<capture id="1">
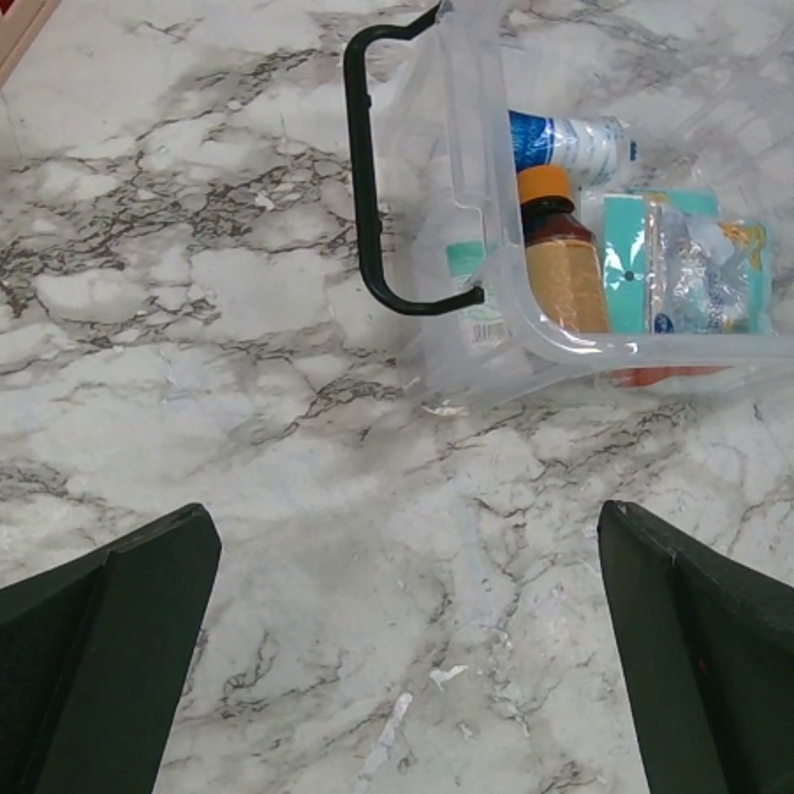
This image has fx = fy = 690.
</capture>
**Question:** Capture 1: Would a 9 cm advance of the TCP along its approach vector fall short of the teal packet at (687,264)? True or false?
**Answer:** True.

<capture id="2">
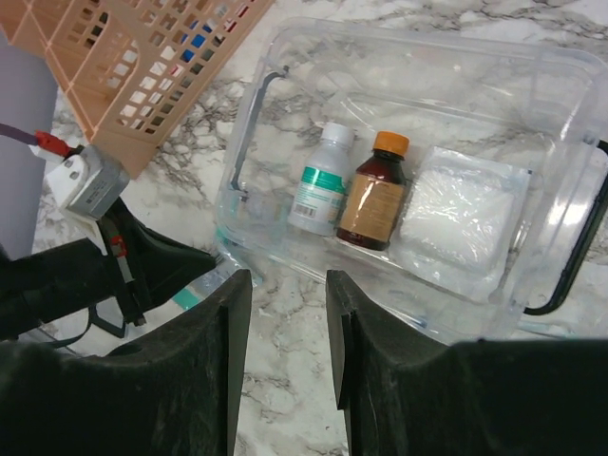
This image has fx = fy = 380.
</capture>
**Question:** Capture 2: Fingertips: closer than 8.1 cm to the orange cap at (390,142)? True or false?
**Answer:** False.

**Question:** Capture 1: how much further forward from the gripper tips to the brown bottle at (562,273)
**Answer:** 16.5 cm.

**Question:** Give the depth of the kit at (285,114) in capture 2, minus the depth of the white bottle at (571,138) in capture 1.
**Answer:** 7.5 cm.

